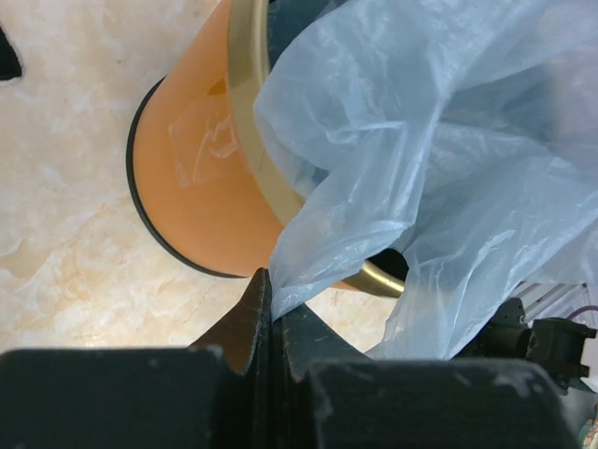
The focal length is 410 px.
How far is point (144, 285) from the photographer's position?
377mm

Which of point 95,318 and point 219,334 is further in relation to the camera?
point 95,318

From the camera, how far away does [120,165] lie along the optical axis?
369mm

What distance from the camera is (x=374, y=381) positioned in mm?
33

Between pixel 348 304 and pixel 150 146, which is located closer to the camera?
pixel 150 146

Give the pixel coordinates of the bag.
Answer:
(449, 140)

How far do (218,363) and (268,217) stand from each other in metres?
0.164

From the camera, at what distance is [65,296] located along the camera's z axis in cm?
34.1

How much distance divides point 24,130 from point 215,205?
8.63 inches

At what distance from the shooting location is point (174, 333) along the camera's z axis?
1.278 feet

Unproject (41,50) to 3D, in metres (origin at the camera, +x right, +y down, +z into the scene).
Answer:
(-0.227, -0.154, 0.338)

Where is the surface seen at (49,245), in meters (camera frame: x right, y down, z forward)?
(-0.217, 0.018, 0.336)

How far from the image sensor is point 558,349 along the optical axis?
1.660 feet

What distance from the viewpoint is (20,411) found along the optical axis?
0.098 ft

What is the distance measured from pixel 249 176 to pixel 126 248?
238 millimetres

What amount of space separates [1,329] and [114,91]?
0.757ft

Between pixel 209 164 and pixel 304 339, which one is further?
pixel 209 164

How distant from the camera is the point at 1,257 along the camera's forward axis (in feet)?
1.038
